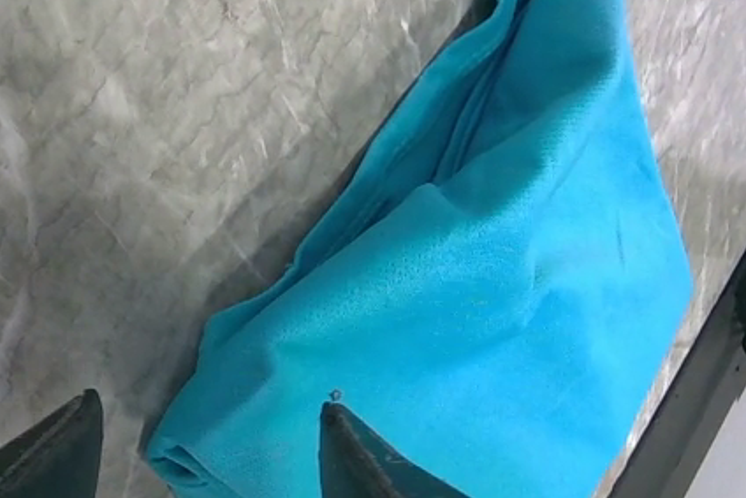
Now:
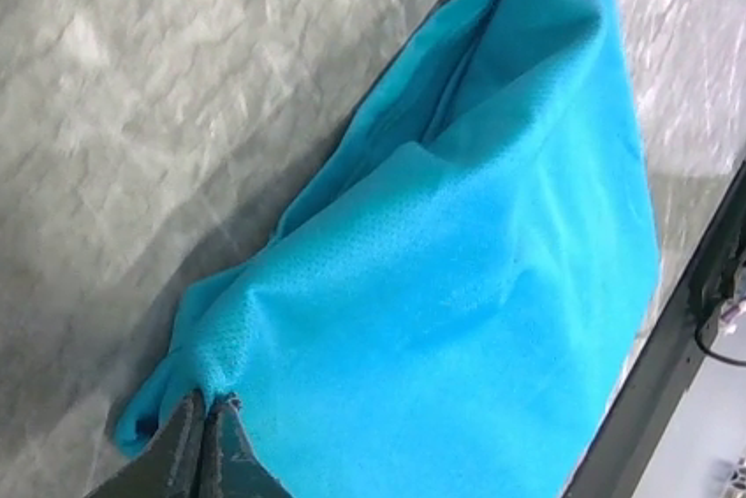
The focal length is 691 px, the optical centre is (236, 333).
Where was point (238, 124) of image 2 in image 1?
[258, 164]
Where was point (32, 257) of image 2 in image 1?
[72, 293]
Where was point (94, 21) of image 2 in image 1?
[123, 83]
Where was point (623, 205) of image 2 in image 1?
[647, 221]
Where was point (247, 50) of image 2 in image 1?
[265, 97]
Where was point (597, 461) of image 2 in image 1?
[638, 472]
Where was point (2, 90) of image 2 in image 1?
[43, 149]
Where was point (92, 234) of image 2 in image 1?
[125, 271]
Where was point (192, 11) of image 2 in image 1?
[213, 66]
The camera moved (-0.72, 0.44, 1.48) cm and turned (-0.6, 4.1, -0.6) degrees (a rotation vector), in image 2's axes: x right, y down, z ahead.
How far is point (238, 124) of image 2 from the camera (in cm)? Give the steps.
In image 1: (258, 164)
Lens distortion: small
Corrected for the turn = (258, 164) rotated by (0.6, -4.1, 0.6) degrees = (210, 156)
Disparity in y = 156 - 124 = 32 px
Pixels from centre = 156 - 333 = -177 px
Depth = (focal length * move down - pixels from centre * move ahead) / disparity = (691 * 0.44 - (-177) * 1.48) / 32 = (304.04 - (-261.96)) / 32 = 566 / 32 = 17.7 cm
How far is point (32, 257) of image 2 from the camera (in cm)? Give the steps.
In image 1: (72, 293)
Lens distortion: small
Corrected for the turn = (72, 293) rotated by (0.6, -4.1, 0.6) degrees = (19, 283)
Disparity in y = 283 - 257 = 26 px
Pixels from centre = 283 - 333 = -50 px
Depth = (focal length * move down - pixels from centre * move ahead) / disparity = (691 * 0.44 - (-50) * 1.48) / 26 = (304.04 - (-74)) / 26 = 378.04 / 26 = 14.5 cm
